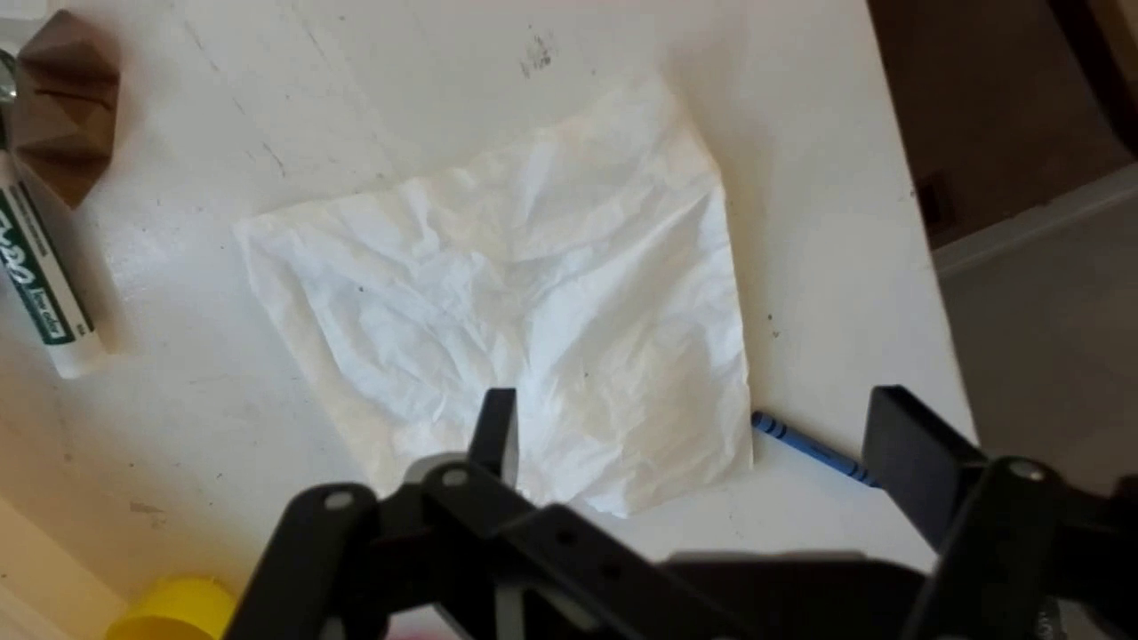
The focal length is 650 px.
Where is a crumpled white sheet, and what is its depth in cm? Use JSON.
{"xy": [533, 310], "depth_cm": 27.3}
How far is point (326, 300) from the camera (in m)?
0.275
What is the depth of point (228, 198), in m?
0.256
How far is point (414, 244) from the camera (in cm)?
25.8
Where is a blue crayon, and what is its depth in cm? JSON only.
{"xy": [814, 449], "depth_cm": 30.9}
